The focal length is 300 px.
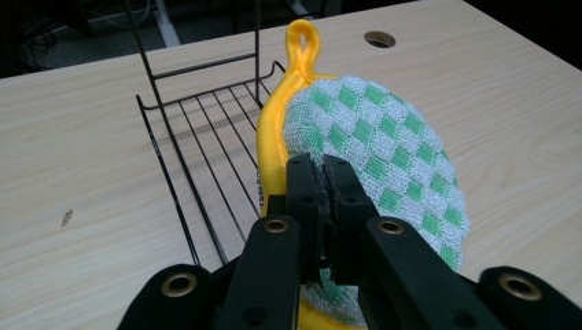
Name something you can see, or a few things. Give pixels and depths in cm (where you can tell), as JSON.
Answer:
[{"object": "black wire rack", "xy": [199, 138]}, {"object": "round pot holder", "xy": [374, 158], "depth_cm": 12.7}]

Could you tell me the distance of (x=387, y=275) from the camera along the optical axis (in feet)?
0.200

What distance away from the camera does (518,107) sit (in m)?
0.392

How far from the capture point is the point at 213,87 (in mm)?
364

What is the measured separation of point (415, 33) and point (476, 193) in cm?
30.7

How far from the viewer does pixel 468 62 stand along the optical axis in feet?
1.466

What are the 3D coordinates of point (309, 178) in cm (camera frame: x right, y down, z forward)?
(0.6, 0.4, 9.2)

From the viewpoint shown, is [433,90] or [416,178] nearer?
[416,178]

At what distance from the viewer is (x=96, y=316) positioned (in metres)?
0.207

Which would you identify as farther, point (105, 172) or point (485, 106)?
point (485, 106)

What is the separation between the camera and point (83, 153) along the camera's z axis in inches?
11.36

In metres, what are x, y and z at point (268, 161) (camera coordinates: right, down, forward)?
(-0.008, -0.001, 0.115)

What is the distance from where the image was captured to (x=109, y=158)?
0.944 ft

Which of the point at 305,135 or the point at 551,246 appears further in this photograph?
the point at 551,246

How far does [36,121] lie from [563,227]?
0.540m

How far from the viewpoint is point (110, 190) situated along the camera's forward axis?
0.878 ft

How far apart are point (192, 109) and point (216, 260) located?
0.179 meters

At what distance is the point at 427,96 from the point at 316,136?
1.069ft
